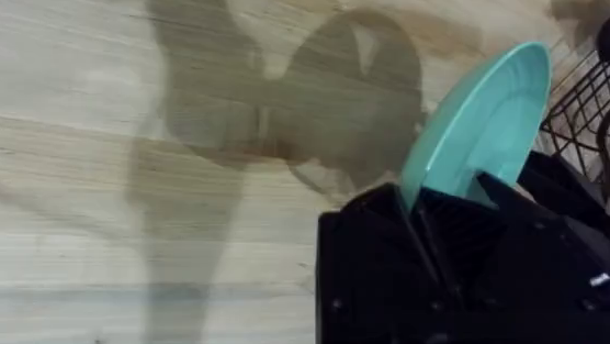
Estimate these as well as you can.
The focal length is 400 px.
Pick the farther one: pixel <563, 28> or pixel <348, 177>.
A: pixel <563, 28>
B: pixel <348, 177>
A
Find the distance between pixel <251, 186> and the camera.
A: 0.560 m
B: 0.389 m
B
How far back from the lens is pixel <145, 168>?
A: 0.115 m
B: 0.593 m
C: 0.199 m
D: 0.343 m
D
Can you measure pixel <145, 168> to pixel <440, 206>?
A: 0.123 m
B: 0.260 m
C: 0.549 m
B
Estimate the distance from the camera to pixel <440, 206>.
A: 0.173 m
B: 0.305 m
A
Could you work out the distance between pixel <251, 186> and pixel <563, 28>?
A: 0.717 m
B: 0.437 m
B
